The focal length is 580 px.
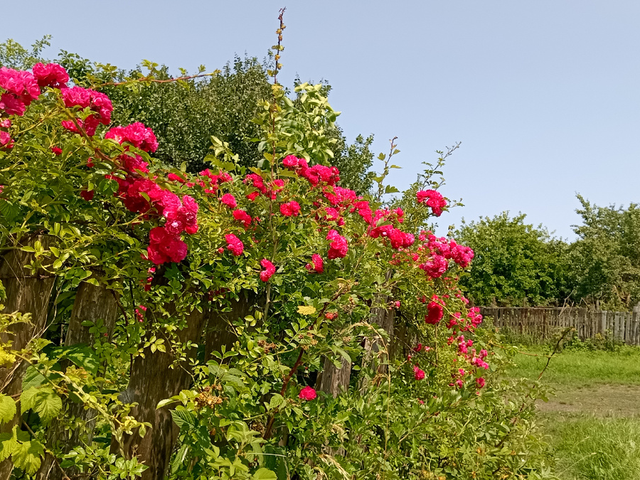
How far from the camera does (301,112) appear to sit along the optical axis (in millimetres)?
3023

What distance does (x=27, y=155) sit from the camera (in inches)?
67.5

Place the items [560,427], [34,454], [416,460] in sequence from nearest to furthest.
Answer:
[34,454] → [416,460] → [560,427]

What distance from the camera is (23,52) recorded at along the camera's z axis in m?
22.3

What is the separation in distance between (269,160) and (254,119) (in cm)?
24

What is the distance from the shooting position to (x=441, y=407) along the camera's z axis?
2437 mm

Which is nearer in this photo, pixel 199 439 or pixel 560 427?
pixel 199 439

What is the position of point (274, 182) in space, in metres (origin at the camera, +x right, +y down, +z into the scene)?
(-0.17, -0.21, 2.14)

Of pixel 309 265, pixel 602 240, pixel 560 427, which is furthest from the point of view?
pixel 602 240

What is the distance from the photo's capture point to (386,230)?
98.6 inches

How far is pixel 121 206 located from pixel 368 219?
3.82 ft

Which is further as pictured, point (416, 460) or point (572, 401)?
point (572, 401)

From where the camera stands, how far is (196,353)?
1860mm

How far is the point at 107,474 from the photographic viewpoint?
5.06 ft

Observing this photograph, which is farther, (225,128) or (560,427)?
(225,128)

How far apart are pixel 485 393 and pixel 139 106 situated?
1414cm

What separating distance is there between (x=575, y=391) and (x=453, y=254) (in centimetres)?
684

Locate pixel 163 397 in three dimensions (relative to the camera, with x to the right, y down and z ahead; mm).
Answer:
(-474, 480, 1764)

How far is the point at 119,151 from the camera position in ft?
4.97

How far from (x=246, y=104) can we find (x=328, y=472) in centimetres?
1548

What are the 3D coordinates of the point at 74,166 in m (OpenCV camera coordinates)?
(-0.65, -0.20, 1.54)

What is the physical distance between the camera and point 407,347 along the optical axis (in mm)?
3108

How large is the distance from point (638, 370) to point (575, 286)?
12.1 metres
